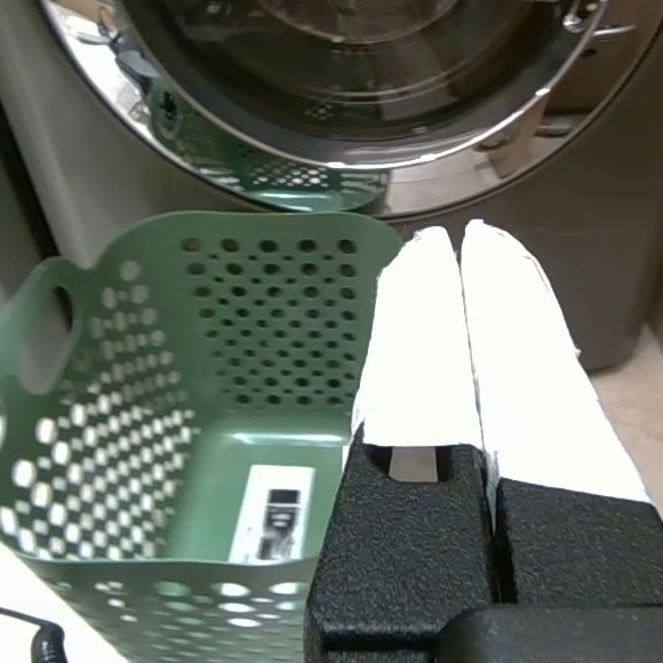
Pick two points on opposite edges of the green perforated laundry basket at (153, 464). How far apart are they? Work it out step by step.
Actual size ≈ 38.0 cm
Edge pixels: (112, 643), (211, 214)
Size in the image = √((211 - 112)² + (643 - 214)²) = 440 px
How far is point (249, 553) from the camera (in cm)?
77.8
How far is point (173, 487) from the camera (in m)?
0.80
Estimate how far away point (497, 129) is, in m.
0.68
